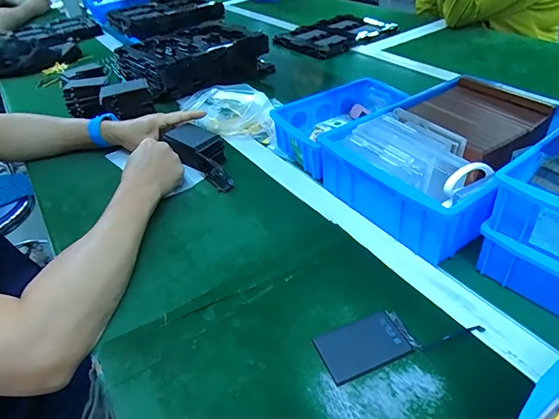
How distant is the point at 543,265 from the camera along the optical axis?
357 mm

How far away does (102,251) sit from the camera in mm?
416

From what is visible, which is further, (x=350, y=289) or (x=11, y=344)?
(x=350, y=289)

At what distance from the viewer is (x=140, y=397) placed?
343 millimetres

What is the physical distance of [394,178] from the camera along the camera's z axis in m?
0.427

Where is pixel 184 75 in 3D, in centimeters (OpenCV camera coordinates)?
(-19.6, -27.6, 81.8)

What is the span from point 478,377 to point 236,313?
0.223 m

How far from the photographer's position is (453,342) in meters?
0.355

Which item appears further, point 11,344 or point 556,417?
point 11,344

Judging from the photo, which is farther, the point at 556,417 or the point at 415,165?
the point at 415,165

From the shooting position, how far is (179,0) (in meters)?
1.209

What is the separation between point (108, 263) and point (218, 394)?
0.178m

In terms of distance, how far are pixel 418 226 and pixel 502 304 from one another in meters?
0.116

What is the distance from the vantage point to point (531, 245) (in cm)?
35.9

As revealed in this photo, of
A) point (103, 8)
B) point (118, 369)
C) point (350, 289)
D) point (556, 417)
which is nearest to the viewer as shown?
point (556, 417)

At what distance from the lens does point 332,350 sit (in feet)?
1.188

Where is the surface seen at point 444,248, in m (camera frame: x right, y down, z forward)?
(0.174, 0.041, 0.421)

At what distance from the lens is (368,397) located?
328 mm

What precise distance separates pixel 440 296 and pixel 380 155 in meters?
0.182

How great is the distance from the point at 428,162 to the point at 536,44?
0.707 meters

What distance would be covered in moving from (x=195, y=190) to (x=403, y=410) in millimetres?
391

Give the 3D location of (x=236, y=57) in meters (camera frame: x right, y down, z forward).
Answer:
(-0.094, -0.334, 0.878)

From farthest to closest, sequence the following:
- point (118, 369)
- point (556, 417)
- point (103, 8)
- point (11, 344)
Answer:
point (103, 8) → point (118, 369) → point (11, 344) → point (556, 417)
